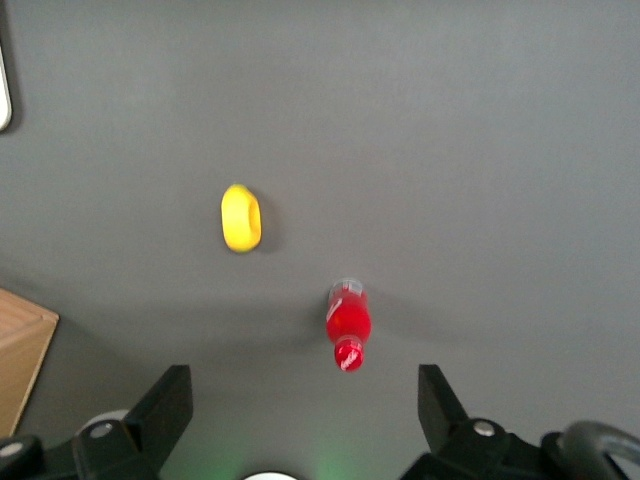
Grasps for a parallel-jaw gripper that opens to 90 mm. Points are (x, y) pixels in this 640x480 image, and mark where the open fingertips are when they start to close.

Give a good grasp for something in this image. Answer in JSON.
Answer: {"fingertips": [[323, 340], [372, 336]]}

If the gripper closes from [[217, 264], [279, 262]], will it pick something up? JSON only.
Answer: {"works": false, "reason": "misses"}

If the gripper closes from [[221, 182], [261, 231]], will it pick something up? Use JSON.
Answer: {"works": false, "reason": "slips"}

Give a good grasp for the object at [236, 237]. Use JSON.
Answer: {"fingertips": [[211, 218], [274, 214]]}

